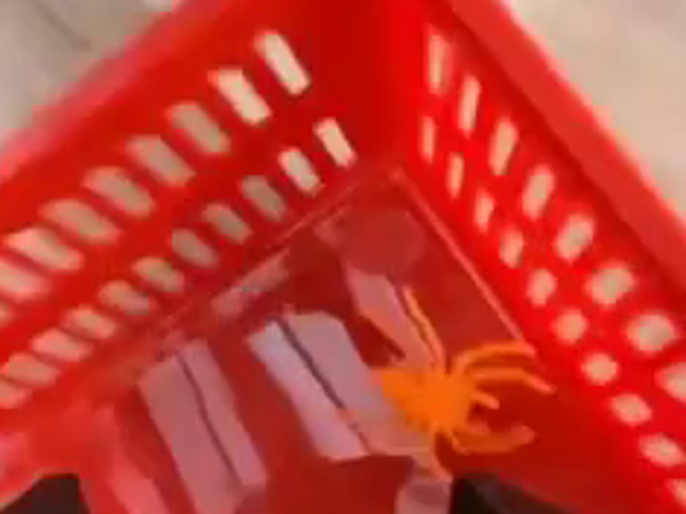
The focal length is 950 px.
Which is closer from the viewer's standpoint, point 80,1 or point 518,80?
point 518,80

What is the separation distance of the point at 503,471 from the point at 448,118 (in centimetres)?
5.6

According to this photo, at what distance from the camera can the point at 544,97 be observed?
0.110m

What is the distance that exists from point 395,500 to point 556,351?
3.4 cm

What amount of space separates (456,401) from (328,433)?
2.1 centimetres

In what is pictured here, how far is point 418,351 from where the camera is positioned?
0.156 meters

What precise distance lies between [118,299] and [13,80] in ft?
0.199

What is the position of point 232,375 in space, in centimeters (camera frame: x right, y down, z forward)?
(-1.9, 2.0, 16.0)

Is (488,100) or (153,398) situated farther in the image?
(153,398)

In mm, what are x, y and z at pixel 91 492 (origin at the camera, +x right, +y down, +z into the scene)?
(-44, 41, 160)

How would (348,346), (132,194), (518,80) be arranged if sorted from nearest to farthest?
1. (518,80)
2. (132,194)
3. (348,346)

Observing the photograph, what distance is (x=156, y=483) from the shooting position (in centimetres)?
15.9

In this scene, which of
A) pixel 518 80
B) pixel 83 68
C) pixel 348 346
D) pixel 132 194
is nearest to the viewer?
pixel 518 80

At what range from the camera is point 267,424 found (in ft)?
0.516

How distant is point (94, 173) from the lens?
124 mm

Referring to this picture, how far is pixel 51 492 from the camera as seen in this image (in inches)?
3.67

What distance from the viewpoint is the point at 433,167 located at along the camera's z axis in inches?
5.93

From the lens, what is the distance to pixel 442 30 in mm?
118

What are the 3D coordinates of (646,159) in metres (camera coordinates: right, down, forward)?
(0.047, -0.015, 0.160)

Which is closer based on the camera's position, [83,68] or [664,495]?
[664,495]

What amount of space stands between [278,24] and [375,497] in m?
0.076

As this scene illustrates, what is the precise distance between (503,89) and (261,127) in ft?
0.121

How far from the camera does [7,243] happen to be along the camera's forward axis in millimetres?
125
